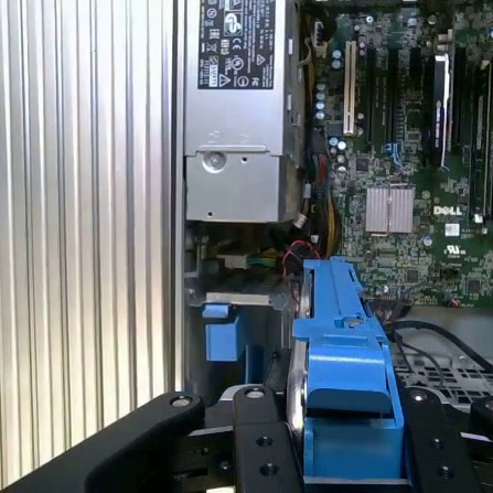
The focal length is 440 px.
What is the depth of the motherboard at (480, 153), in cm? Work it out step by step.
Actual size ~ 29.2 cm
Endpoints: (480, 1), (480, 307)
Apparent size = 307 - 1 = 306 px
Distance from the camera = focal length * actual size / apparent size = 440 * 29.2 / 306 = 42.0 cm
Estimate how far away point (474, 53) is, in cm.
41.1
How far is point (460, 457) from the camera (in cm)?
8.4
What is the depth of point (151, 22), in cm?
46.5
